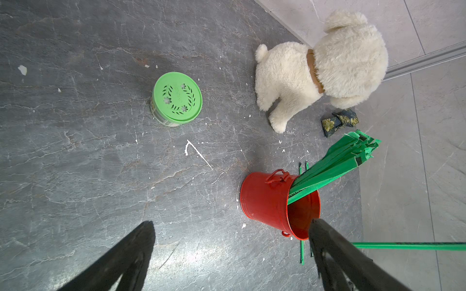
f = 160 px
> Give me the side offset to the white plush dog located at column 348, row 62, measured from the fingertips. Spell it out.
right by nineteen centimetres
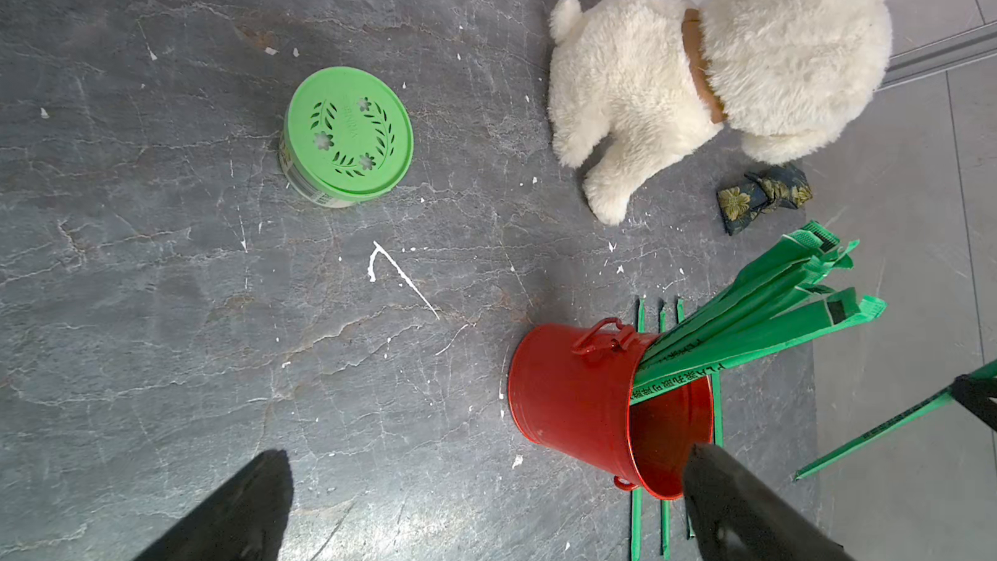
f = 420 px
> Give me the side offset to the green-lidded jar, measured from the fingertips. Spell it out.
left by eight centimetres
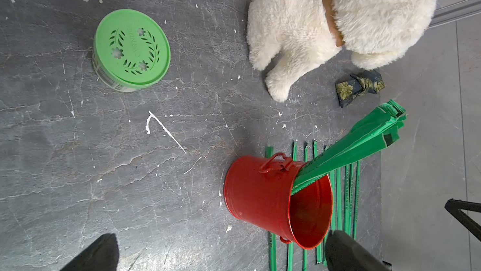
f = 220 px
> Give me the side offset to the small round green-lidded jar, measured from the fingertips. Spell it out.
left by eight centimetres
